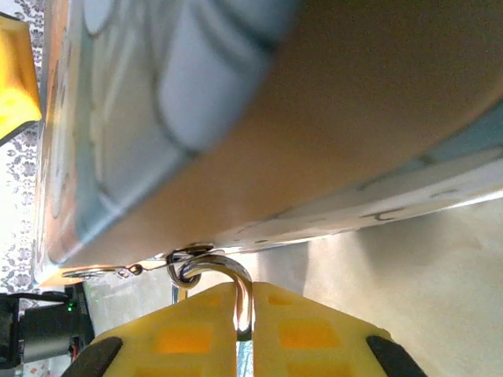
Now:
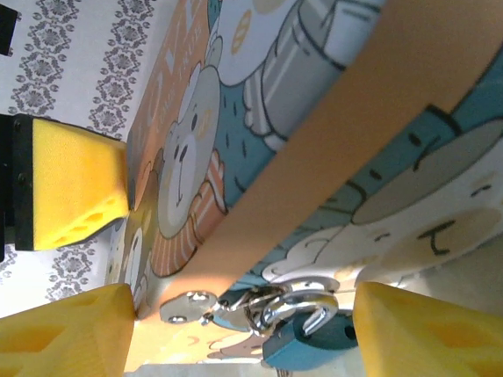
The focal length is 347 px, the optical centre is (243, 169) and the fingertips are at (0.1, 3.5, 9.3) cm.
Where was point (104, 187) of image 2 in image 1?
out of view
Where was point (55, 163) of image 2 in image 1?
out of view
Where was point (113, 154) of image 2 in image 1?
[0, 37]
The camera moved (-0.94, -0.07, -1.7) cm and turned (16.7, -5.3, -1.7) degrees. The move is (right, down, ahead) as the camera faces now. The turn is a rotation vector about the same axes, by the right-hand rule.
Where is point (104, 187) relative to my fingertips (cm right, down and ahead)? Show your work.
Match in image 1: out of view, so can't triangulate
Estimated depth ≈ 12.6 cm
Right of the camera = (x − centre x) × depth ÷ focal length = (104 − 243) × 12.6 ÷ 347 = -5.0 cm
Down from the camera = (y − centre y) × depth ÷ focal length = (187 − 169) × 12.6 ÷ 347 = 0.7 cm
From the fingertips = (right, down, depth) − fingertips = (-5.0, 0.7, 12.6) − (0.1, 3.5, 9.3) = (-5.1, -2.8, 3.3) cm
Would closing now pinch that exact spot? no
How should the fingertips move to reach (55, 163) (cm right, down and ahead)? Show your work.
Match in image 1: out of view, so can't triangulate
Estimated depth ≈ 14.2 cm
Right of the camera = (x − centre x) × depth ÷ focal length = (55 − 243) × 14.2 ÷ 347 = -7.7 cm
Down from the camera = (y − centre y) × depth ÷ focal length = (163 − 169) × 14.2 ÷ 347 = -0.2 cm
From the fingertips = (right, down, depth) − fingertips = (-7.7, -0.2, 14.2) − (0.1, 3.5, 9.3) = (-7.8, -3.7, 4.9) cm
Would closing now pinch that exact spot? no
